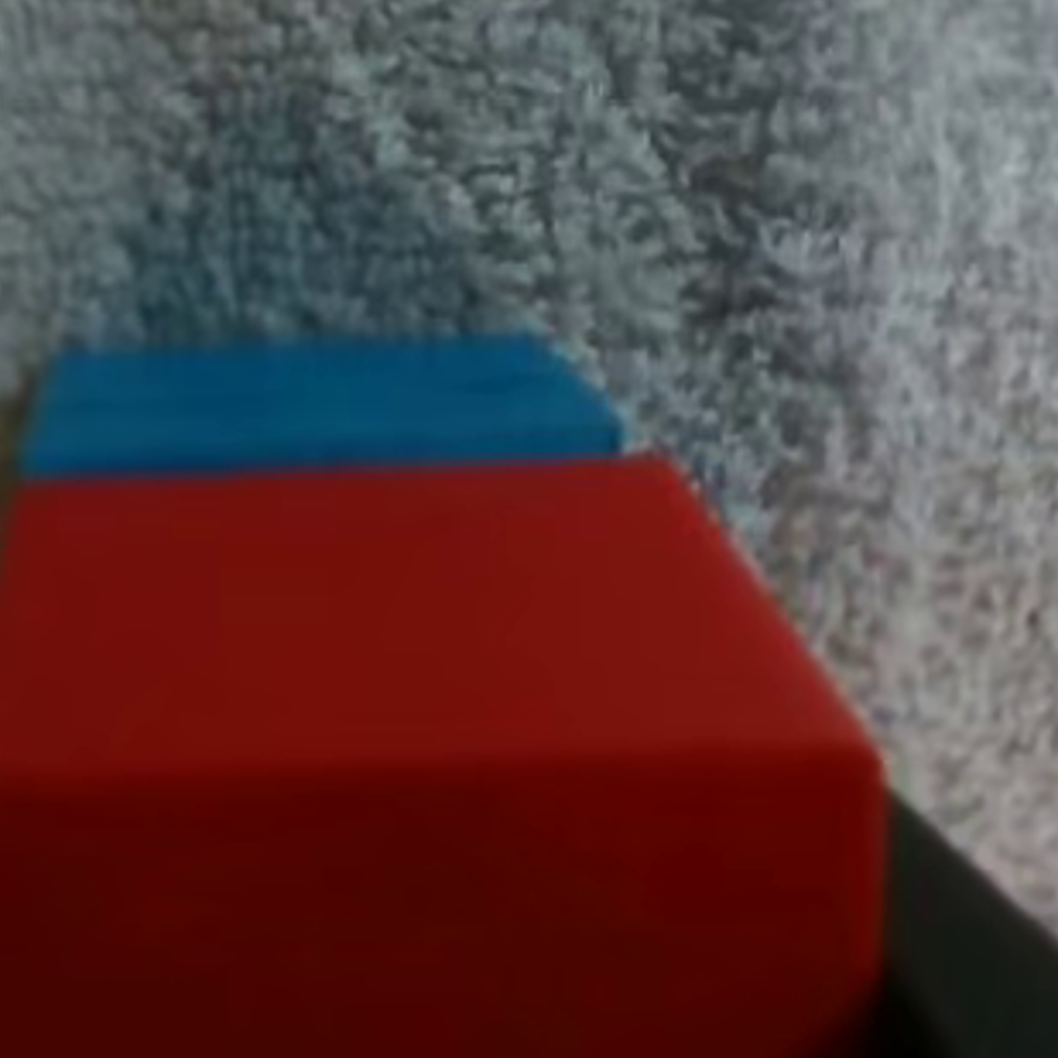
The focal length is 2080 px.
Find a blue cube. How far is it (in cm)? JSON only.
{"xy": [320, 405], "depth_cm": 13.9}
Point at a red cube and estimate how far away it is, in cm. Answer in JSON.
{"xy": [405, 765], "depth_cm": 8.3}
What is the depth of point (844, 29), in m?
0.17
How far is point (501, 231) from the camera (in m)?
0.17
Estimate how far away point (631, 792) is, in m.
0.08
